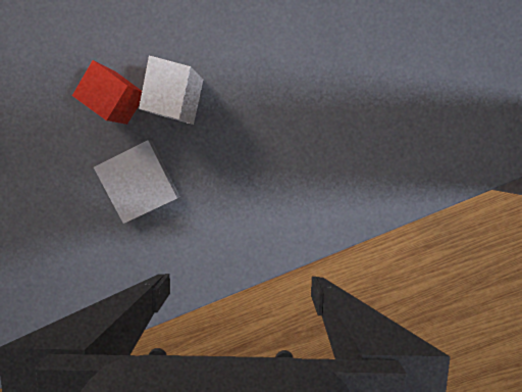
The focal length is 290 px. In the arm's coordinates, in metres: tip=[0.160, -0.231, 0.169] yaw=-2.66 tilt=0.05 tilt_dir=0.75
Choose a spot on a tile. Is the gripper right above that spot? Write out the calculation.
Tile: at (137, 181)
Spot straight below the gripper: (255, 227)
Error right in the picture ≈ -0.107 m
Error up in the picture ≈ 0.042 m
Picture right, in the arm's axes = (cos(yaw), sin(yaw)) = (cos(-2.66), sin(-2.66)) = (-0.886, -0.463)
Picture up, in the arm's axes = (-sin(yaw), cos(yaw)) = (0.463, -0.886)
Move = error right × picture right + error up × picture up = -0.107 × (-0.886, -0.463) + 0.042 × (0.463, -0.886) = (0.114, 0.012) m
Goal = tip + move = (0.160, -0.231) + (0.114, 0.012) = (0.274, -0.219) m
Length of the move = √(0.114² + 0.012²) = 0.115 m
Lined up (within 0.02 m)? 0.115 ≥ 0.02, so no
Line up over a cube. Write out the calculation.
Cube: at (108, 94)
Spot straight below the gripper: (255, 227)
Error right in the picture ≈ -0.113 m
Error up in the picture ≈ 0.111 m
Picture right, in the arm's axes = (cos(yaw), sin(yaw)) = (cos(-2.66), sin(-2.66)) = (-0.886, -0.463)
Picture up, in the arm's axes = (-sin(yaw), cos(yaw)) = (0.463, -0.886)
Move = error right × picture right + error up × picture up = -0.113 × (-0.886, -0.463) + 0.111 × (0.463, -0.886) = (0.152, -0.046) m
Goal = tip + move = (0.160, -0.231) + (0.152, -0.046) = (0.312, -0.277) m
Length of the move = √(0.152² + (-0.046)²) = 0.159 m
Already lined up (within 0.02 m)? 0.159 ≥ 0.02, so no
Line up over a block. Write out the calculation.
Block: at (170, 90)
Spot straight below the gripper: (255, 227)
Error right in the picture ≈ -0.062 m
Error up in the picture ≈ 0.114 m
Picture right, in the arm's axes = (cos(yaw), sin(yaw)) = (cos(-2.66), sin(-2.66)) = (-0.886, -0.463)
Picture up, in the arm's axes = (-sin(yaw), cos(yaw)) = (0.463, -0.886)
Move = error right × picture right + error up × picture up = -0.062 × (-0.886, -0.463) + 0.114 × (0.463, -0.886) = (0.108, -0.072) m
Goal = tip + move = (0.160, -0.231) + (0.108, -0.072) = (0.268, -0.303) m
Length of the move = √(0.108² + (-0.072)²) = 0.130 m
Already lined up (within 0.02 m)? 0.130 ≥ 0.02, so no
